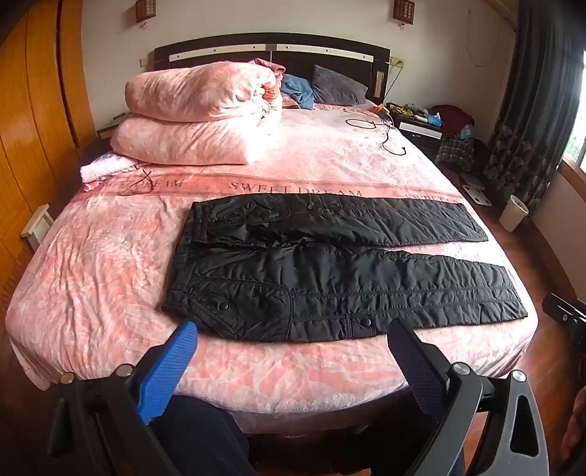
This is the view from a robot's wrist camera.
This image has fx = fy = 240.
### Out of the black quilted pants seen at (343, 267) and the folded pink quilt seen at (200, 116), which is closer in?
the black quilted pants

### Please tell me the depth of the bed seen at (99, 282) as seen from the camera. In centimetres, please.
42.3 centimetres

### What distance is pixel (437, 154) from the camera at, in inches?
71.6 inches

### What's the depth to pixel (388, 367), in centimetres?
34.4 centimetres

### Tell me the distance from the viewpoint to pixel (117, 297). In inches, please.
16.1 inches

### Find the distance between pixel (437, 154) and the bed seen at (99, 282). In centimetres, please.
245.3 centimetres

